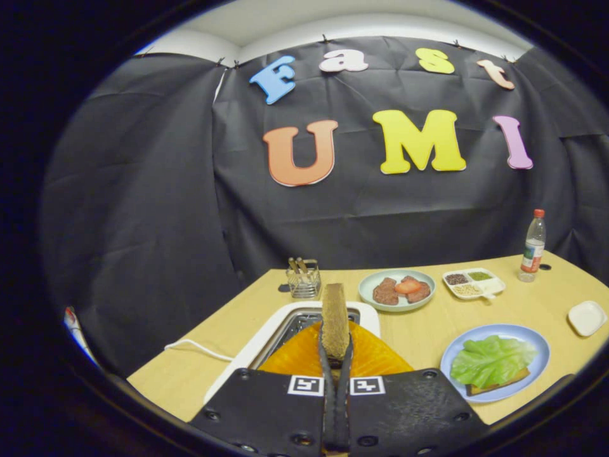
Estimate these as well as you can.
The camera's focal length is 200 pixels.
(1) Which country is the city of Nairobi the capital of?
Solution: Nairobi is the capital of Kenya.
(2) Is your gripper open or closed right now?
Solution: Closed on an object
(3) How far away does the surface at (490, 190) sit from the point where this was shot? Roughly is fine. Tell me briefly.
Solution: Depth: 559 millimetres.
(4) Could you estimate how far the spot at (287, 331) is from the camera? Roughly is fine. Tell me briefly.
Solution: 181 millimetres.
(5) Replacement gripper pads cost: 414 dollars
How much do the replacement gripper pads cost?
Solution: 414 dollars
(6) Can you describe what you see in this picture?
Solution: A gripper holds a brown slice of something over a wooden table set with plates of food and a bottle, in front of a black curtain with colorful letters on it.
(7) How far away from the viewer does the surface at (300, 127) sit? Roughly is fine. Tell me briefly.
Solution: Roughly 774 millimetres from the viewpoint.
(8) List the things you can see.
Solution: Gripper, table, plates, lettuce, bottle, wire rack, letters, black curtain
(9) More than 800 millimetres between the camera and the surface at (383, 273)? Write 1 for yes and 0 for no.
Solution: 0
